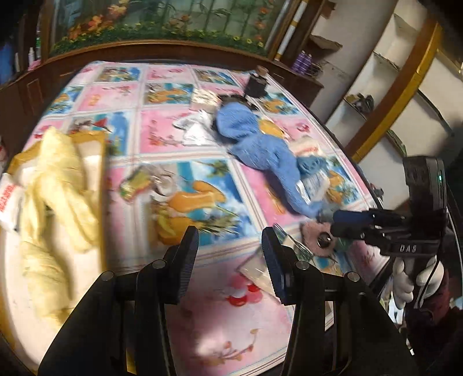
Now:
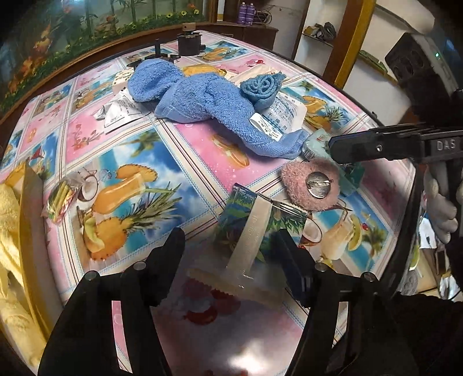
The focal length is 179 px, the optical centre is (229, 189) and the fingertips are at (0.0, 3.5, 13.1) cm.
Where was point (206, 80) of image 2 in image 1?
[277, 144]
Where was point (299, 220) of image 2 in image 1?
[307, 257]
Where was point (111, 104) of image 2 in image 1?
[194, 123]
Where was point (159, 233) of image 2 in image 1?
[222, 240]
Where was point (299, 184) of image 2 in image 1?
[312, 236]
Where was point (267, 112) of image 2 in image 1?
[305, 180]
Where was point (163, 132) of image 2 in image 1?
[232, 166]
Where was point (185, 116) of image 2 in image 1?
[252, 162]
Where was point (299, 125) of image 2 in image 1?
[321, 195]
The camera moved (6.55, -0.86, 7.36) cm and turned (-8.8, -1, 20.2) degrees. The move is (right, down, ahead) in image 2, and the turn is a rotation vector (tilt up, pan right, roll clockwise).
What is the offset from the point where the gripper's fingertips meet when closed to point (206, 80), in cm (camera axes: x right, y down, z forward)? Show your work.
Same point in image 1: (277, 144)
Lens distortion: too large to triangulate
Depth ≈ 16.4 cm
Right of the camera ≈ -2.4 cm
Down from the camera ≈ -11.6 cm
From the fingertips = (right, down, depth) - fingertips = (-2.4, -11.6, 16.4) - (0.0, 3.5, 13.1) = (-2.4, -15.1, 3.3) cm
Would the fingertips close on that exact spot? no
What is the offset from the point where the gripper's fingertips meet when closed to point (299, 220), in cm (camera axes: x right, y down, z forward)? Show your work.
Same point in image 1: (307, 257)
Lens distortion: too large to triangulate
Depth ≈ 13.5 cm
Right of the camera ≈ 5.7 cm
Down from the camera ≈ 2.5 cm
From the fingertips = (right, down, depth) - fingertips = (5.7, 2.5, 13.5) - (0.0, 3.5, 13.1) = (5.7, -1.0, 0.4) cm
Would the fingertips close on that exact spot? no
